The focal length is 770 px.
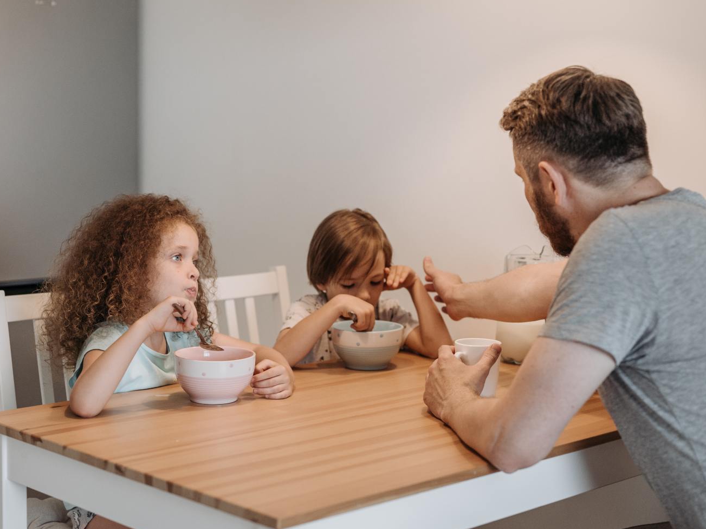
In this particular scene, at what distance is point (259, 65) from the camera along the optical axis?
2.78m

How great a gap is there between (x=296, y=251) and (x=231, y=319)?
29.3 inches

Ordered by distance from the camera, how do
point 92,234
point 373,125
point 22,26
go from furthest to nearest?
point 22,26 → point 373,125 → point 92,234

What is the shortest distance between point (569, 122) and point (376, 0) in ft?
4.48

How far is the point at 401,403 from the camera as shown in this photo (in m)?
1.36

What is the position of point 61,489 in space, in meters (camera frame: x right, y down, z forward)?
(-0.43, 0.33, 1.12)

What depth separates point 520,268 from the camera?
1557mm

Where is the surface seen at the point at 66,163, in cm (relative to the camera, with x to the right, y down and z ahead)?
(-115, -41, 309)

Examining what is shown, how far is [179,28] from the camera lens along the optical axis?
3192 millimetres

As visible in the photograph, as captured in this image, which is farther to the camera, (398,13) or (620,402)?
(398,13)

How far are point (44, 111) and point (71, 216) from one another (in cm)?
42

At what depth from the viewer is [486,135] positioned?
203cm

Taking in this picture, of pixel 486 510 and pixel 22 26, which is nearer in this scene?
pixel 486 510

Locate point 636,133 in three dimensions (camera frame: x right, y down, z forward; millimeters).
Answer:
(402, -186, 1086)

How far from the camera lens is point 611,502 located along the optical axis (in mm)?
1858

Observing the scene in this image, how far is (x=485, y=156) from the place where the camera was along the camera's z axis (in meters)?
2.03

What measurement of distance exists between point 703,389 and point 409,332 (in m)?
0.98

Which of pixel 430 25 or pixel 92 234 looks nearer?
pixel 92 234

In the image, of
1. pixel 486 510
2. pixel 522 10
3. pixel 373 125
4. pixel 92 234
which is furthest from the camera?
pixel 373 125

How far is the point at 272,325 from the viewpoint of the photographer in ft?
9.29

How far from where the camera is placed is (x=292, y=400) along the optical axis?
4.57 feet

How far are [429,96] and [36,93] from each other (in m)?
1.67

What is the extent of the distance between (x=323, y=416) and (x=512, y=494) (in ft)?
1.13
